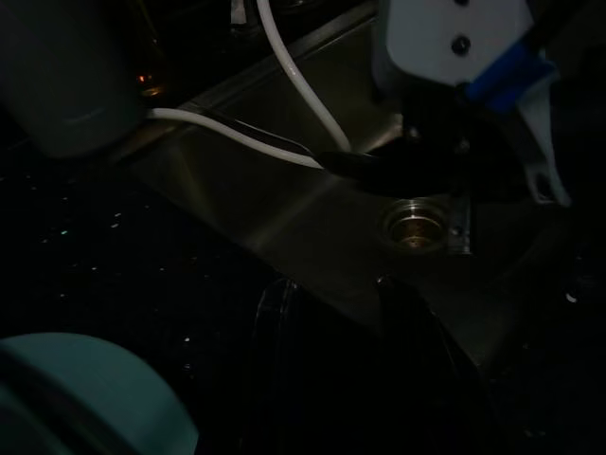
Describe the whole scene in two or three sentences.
A dimly lit metal sink is set into a dark, speckled counter, with white tubing running into the basin. A rounded teal object sits at the lower left and a grey object stands at the upper left. Part of a white mechanical device with a bright blue piece shows at the upper right, and dark gripper fingers reach in from the bottom.

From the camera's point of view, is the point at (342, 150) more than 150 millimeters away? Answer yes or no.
yes

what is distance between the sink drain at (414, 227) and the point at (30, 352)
~411 millimeters

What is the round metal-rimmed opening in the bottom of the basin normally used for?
Draining water away

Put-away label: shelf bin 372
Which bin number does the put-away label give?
Bin 372

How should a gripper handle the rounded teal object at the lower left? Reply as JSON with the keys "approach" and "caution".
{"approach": "Move in slowly and grasp it gently by its edge", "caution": "The lighting is dim, so confirm where the edge is before closing the gripper"}

